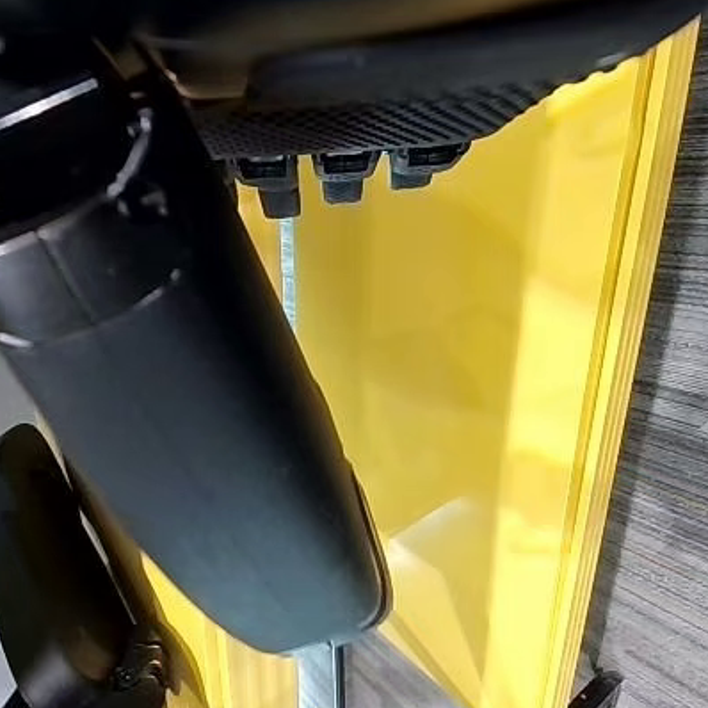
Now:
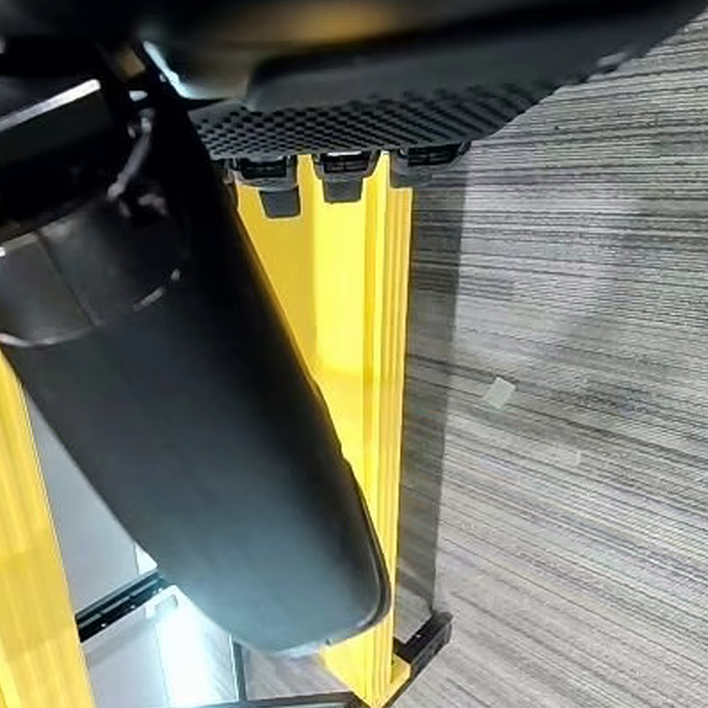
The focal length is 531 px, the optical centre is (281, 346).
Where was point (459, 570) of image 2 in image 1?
[641, 626]
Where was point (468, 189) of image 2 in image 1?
[705, 178]
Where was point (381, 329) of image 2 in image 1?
[613, 339]
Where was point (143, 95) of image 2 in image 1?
on the gripper
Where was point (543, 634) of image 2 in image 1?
out of view
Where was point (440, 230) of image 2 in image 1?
hidden
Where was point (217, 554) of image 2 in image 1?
on the gripper
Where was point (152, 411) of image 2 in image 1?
on the gripper
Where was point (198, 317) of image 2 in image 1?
on the gripper
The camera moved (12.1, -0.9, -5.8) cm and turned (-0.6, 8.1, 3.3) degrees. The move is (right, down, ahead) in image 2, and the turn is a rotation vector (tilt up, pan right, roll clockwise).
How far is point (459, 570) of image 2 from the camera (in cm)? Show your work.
In image 1: (641, 626)
Lens distortion: small
Corrected for the turn = (641, 626) rotated by (0.6, -8.1, -3.3) degrees = (553, 580)
Disparity in x = 553 - 459 = 94 px
Pixels from centre = 553 - 281 = 272 px
Depth = (focal length * move right - pixels from centre * move ahead) / disparity = (531 * 12.1 - 272 * (-5.8)) / 94 = (6425.1 - (-1577.6)) / 94 = 8002.7 / 94 = 85.1 cm
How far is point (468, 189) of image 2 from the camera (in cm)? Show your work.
In image 1: (705, 178)
Lens distortion: small
Corrected for the turn = (705, 178) rotated by (0.6, -8.1, -3.3) degrees = (586, 168)
Disparity in x = 586 - 468 = 118 px
Pixels from centre = 586 - 281 = 305 px
Depth = (focal length * move right - pixels from centre * move ahead) / disparity = (531 * 12.1 - 305 * (-5.8)) / 118 = (6425.1 - (-1769)) / 118 = 8194.1 / 118 = 69.4 cm
